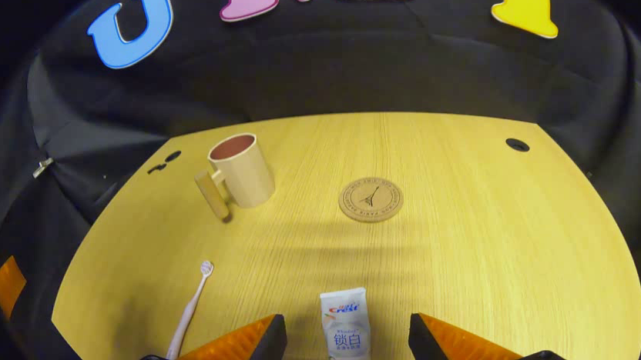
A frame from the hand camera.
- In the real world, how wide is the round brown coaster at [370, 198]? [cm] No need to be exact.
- The round brown coaster at [370, 198]: about 9 centimeters.
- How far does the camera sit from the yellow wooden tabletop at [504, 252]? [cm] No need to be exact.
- It's 26 centimeters away.
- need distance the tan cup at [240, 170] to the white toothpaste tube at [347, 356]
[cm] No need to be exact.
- Estimated: 30 centimeters.
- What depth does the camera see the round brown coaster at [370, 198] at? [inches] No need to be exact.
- About 14 inches from the camera.
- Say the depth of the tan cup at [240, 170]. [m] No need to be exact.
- Depth: 0.33 meters.
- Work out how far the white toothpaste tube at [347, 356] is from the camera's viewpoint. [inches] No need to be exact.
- Close to 8 inches.
